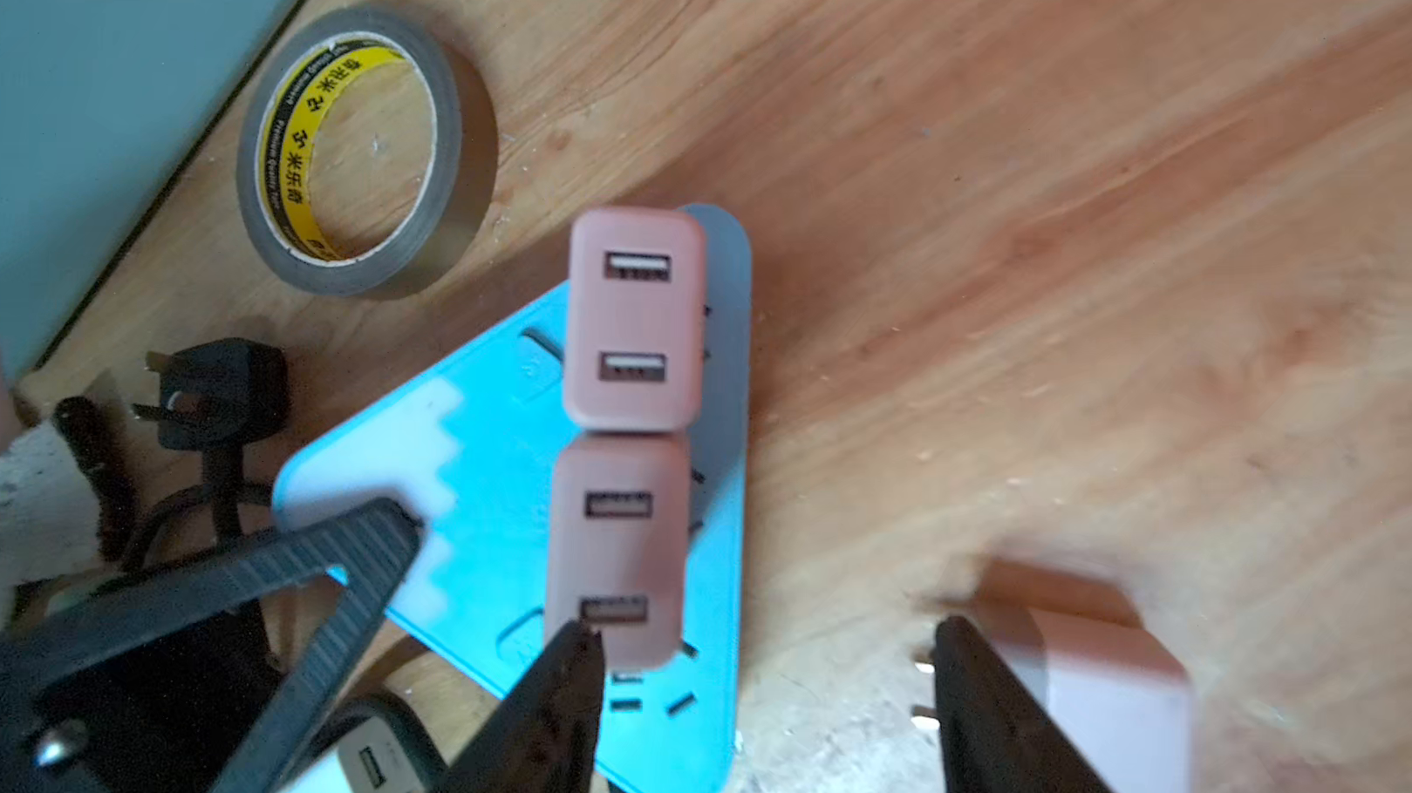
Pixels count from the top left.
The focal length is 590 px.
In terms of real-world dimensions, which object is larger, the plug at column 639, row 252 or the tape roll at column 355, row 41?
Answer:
The tape roll
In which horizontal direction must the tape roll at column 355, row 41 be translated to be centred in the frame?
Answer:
Right
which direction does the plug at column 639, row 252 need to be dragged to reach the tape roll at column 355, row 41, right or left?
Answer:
Left
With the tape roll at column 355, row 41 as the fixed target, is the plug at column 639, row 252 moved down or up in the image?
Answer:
Up
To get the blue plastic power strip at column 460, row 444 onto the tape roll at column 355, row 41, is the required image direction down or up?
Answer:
Up
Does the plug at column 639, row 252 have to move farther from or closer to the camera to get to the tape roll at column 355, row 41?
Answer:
Farther
